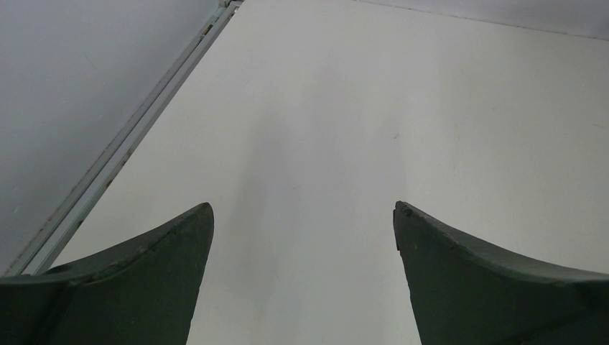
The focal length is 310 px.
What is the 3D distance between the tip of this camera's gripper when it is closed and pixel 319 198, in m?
0.125

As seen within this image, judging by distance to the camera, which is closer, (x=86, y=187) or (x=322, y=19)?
(x=86, y=187)

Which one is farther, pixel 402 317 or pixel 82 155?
pixel 82 155

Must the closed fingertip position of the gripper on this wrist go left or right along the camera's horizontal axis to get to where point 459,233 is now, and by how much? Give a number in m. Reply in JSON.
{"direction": "right", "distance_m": 0.053}

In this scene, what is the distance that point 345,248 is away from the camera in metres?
0.248

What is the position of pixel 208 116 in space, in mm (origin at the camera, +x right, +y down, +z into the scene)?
(-104, -61, 328)

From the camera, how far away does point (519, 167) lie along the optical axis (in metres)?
0.294

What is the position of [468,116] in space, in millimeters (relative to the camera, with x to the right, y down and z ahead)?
(176, -62, 332)

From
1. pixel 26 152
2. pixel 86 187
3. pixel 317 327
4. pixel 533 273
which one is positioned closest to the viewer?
pixel 533 273

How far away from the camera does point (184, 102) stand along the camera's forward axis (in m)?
0.340

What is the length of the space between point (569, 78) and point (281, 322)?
430mm

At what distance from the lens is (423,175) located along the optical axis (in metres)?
0.288

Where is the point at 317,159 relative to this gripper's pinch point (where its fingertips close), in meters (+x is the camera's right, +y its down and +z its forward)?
(0.013, -0.031, 0.148)

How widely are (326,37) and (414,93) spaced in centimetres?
14.5

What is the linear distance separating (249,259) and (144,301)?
0.160 meters

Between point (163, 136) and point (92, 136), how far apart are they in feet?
0.277

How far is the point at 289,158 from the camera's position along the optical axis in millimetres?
297

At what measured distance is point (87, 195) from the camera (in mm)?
293

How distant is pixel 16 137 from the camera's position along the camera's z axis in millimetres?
257

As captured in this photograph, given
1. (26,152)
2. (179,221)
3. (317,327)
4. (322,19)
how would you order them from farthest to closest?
(322,19), (26,152), (317,327), (179,221)

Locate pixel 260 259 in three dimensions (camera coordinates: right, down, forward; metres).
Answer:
(-0.036, 0.067, 0.242)

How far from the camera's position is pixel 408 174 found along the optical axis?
11.36 inches

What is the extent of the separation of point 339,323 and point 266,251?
76mm

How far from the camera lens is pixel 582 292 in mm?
49

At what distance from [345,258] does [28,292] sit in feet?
0.701

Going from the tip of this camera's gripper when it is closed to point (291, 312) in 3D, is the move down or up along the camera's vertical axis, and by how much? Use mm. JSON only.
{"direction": "down", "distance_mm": 81}
